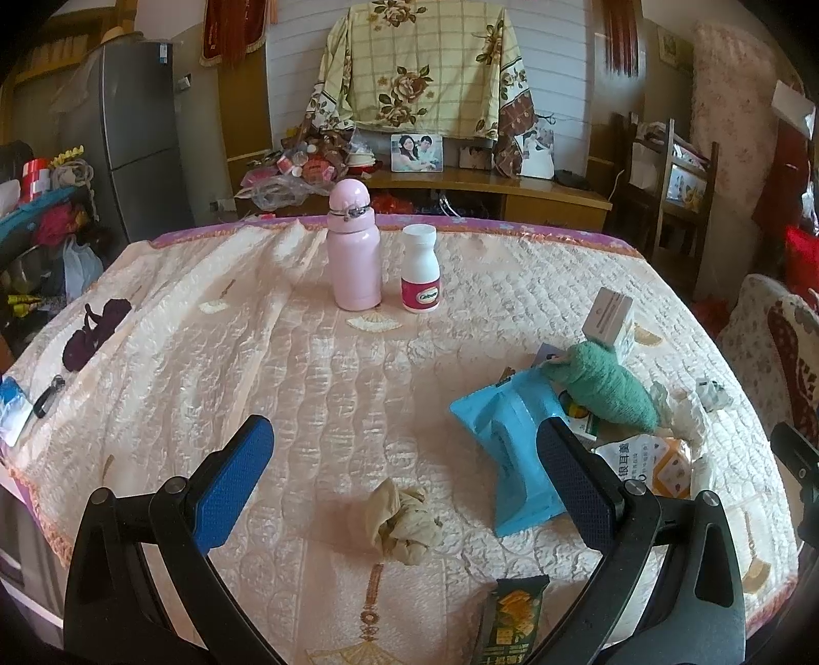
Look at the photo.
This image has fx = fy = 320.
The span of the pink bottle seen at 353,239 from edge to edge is 2.4 inches.
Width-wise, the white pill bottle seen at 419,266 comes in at 1.8 inches.
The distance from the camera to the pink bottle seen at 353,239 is 13.6 inches.
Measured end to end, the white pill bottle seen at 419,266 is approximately 4.3 inches.
